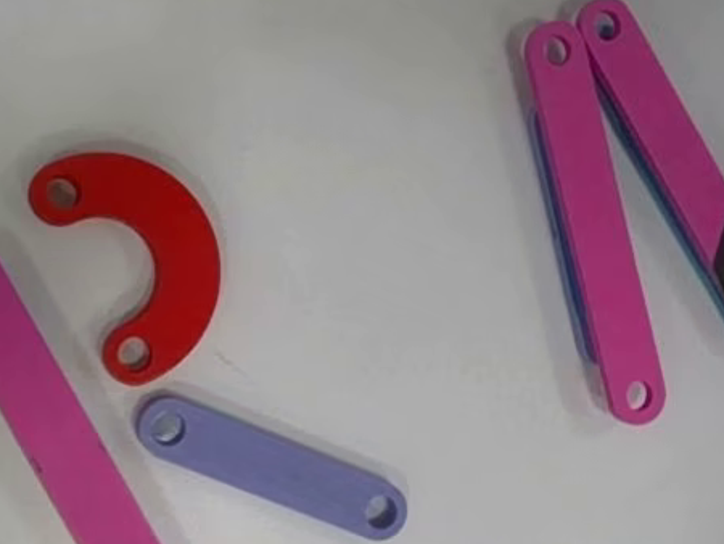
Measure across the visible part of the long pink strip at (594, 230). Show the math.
Actual size ~ 13.0 cm
Edges: (546, 23), (639, 422)
Size in pixels = sqrt((639 - 546)**2 + (422 - 23)**2) = 410 px
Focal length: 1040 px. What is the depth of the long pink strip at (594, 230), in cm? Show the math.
Distance from the camera = focal length * actual size / size in pixels = 1040 * 13.0 / 410 = 33.0 cm
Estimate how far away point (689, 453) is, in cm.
34.6
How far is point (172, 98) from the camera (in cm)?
30.8
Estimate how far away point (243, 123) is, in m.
0.312
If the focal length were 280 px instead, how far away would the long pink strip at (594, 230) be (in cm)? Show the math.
Distance from the camera = focal length * actual size / size in pixels = 280 * 13.0 / 410 = 8.9 cm
